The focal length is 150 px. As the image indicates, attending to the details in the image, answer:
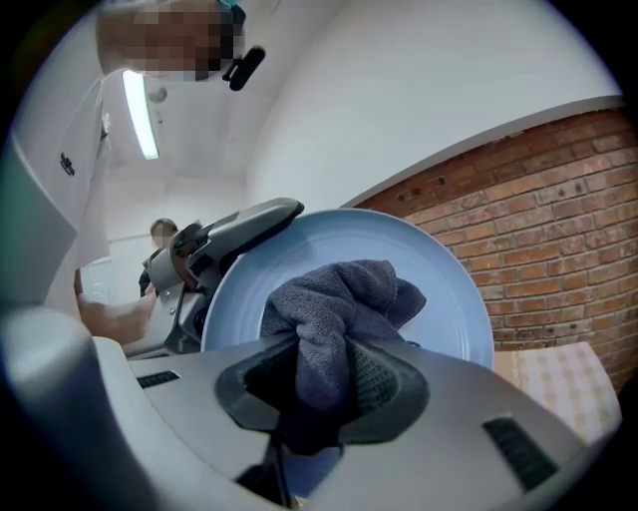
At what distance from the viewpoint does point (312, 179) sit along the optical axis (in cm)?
102.9

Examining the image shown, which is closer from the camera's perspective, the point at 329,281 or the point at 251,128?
the point at 329,281

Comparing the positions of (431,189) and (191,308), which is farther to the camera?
(431,189)

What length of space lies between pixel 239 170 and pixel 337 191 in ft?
10.051

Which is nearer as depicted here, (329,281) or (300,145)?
(329,281)

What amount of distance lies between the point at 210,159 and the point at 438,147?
11.104 feet

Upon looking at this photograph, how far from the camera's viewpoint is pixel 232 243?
0.389 ft

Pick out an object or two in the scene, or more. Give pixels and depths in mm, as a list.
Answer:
- plate (440, 290): 152 mm
- cloth (335, 309): 91 mm

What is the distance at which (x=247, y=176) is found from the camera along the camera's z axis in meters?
2.872

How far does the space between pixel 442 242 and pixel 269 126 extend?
7.871 ft

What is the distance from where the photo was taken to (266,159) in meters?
1.809

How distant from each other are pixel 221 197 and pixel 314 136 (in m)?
2.650

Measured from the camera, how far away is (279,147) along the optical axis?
4.737 ft

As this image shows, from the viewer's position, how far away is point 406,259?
16.8cm

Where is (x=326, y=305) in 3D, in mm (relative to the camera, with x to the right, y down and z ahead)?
(4, 32, 90)

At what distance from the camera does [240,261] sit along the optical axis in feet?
0.421

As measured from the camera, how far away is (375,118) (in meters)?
0.558

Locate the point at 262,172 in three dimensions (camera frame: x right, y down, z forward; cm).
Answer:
(-83.3, -120.3, 195.7)
